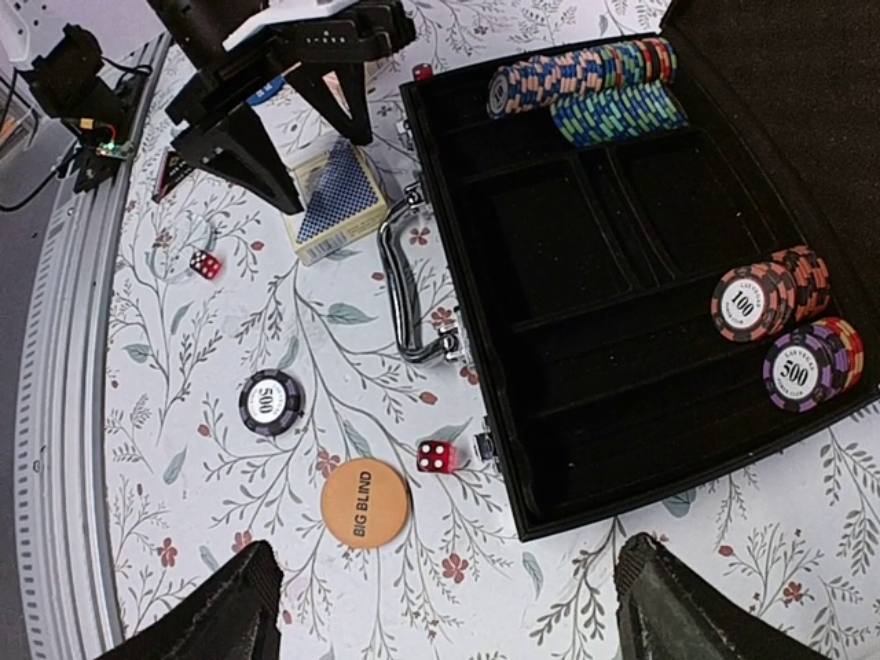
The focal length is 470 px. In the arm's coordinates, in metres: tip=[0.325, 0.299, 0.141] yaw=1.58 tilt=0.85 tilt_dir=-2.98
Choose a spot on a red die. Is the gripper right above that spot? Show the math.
Red die: pixel (435, 457)
Where the gripper would land: (494, 536)
Gap right in the picture ~ -0.027 m
Gap up in the picture ~ 0.040 m
Picture right, in the arm's axes = (cos(yaw), sin(yaw)) = (cos(1.58), sin(1.58)) = (-0.009, 1.000)
Picture up, in the arm's axes = (-sin(yaw), cos(yaw)) = (-1.000, -0.009)
Move = gap right * picture right + gap up * picture up = -0.027 * (-0.009, 1.000) + 0.040 * (-1.000, -0.009) = (-0.040, -0.027) m
Target = tip + move = (0.325, 0.299) + (-0.040, -0.027) = (0.285, 0.272) m
Length of the move = sqrt((-0.040)**2 + (-0.027)**2) = 0.048 m
Lined up (within 0.02 m)? 0.048 >= 0.02, so no
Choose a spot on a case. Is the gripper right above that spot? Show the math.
Case: pixel (587, 255)
Where the gripper would land: (494, 536)
Gap right in the picture ~ 0.061 m
Gap up in the picture ~ 0.146 m
Picture right, in the arm's axes = (cos(yaw), sin(yaw)) = (cos(1.58), sin(1.58)) = (-0.009, 1.000)
Picture up, in the arm's axes = (-sin(yaw), cos(yaw)) = (-1.000, -0.009)
Move = gap right * picture right + gap up * picture up = 0.061 * (-0.009, 1.000) + 0.146 * (-1.000, -0.009) = (-0.147, 0.060) m
Target = tip + move = (0.325, 0.299) + (-0.147, 0.060) = (0.178, 0.359) m
Length of the move = sqrt((-0.147)**2 + 0.060**2) = 0.159 m
Lined up (within 0.02 m)? 0.159 >= 0.02, so no
